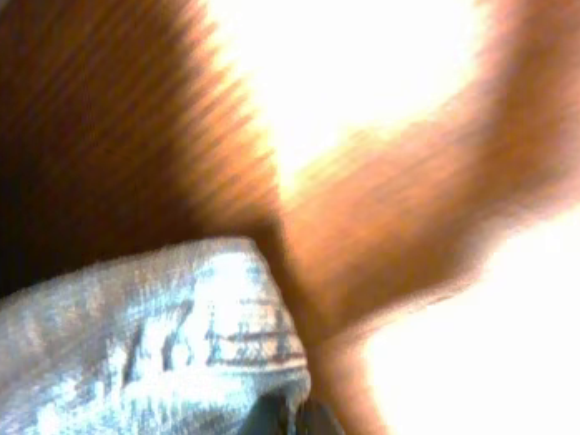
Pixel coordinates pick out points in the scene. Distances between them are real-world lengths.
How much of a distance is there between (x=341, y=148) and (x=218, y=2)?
30mm

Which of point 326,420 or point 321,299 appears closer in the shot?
point 326,420

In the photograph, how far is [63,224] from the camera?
0.107 meters

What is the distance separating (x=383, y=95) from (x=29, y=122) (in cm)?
6.4

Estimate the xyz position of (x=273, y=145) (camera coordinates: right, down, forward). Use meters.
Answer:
(-0.003, -0.012, 0.092)

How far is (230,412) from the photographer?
0.305ft

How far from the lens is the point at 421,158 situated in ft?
0.282

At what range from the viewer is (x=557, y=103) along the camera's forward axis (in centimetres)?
7.7

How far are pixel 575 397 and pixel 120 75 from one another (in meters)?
0.100

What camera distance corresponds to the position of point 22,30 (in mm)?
91

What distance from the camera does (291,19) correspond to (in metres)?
0.082

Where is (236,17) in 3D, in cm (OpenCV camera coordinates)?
(-0.8, -3.1, 8.4)

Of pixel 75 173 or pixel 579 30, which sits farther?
pixel 75 173

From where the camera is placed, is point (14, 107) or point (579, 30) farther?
point (14, 107)

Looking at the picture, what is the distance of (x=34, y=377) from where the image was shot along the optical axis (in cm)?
8.5

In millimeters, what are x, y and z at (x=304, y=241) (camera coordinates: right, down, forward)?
(3, 4, 98)

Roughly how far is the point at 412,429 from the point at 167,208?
0.068m

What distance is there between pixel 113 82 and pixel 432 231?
0.199 feet

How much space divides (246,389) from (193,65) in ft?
0.182

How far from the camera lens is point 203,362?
0.296 feet

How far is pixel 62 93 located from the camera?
0.314 feet
